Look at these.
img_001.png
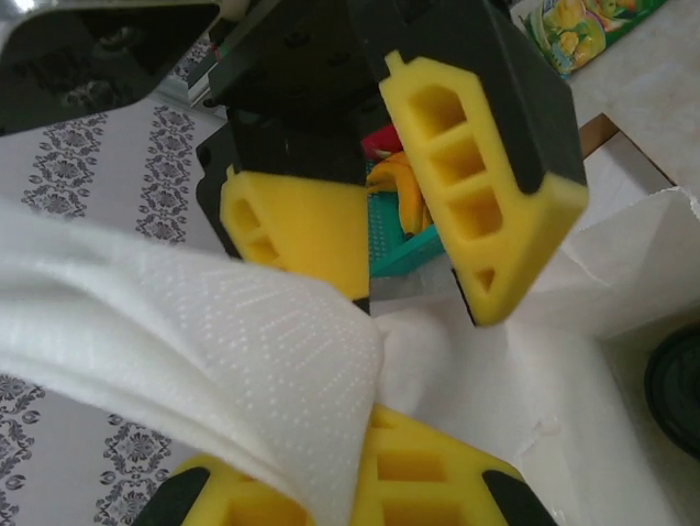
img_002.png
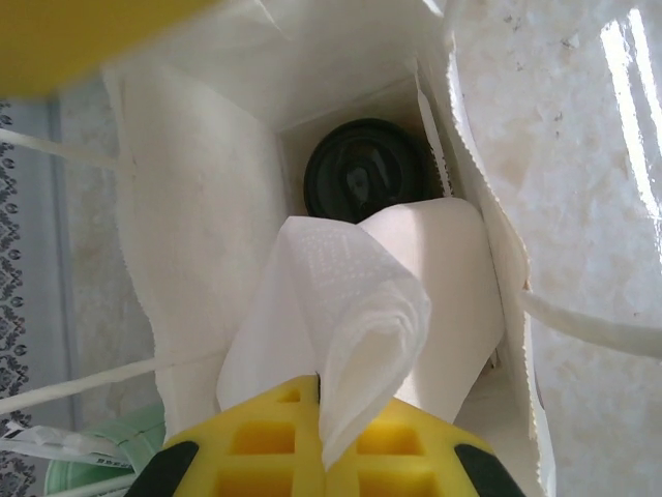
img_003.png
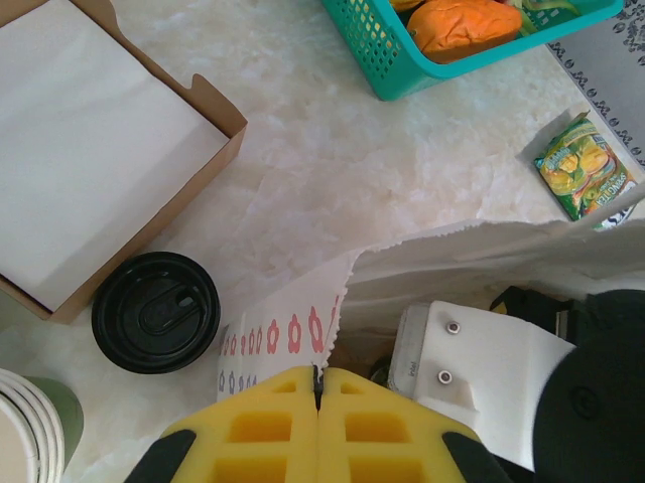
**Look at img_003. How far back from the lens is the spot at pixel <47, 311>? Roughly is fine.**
11 inches

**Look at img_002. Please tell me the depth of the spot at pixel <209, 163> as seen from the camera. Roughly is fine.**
9 inches

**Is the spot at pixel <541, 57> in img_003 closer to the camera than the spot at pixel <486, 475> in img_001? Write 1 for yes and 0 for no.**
0

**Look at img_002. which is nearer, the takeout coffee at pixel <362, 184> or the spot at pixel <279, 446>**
the spot at pixel <279, 446>

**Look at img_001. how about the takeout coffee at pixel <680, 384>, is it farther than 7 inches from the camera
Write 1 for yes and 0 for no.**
1

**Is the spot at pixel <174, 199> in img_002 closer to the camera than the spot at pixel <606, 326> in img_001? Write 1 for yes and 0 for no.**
1

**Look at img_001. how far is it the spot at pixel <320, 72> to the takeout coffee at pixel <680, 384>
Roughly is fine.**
12 inches

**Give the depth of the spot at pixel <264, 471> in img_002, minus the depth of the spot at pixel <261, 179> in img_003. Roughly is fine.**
-13 inches

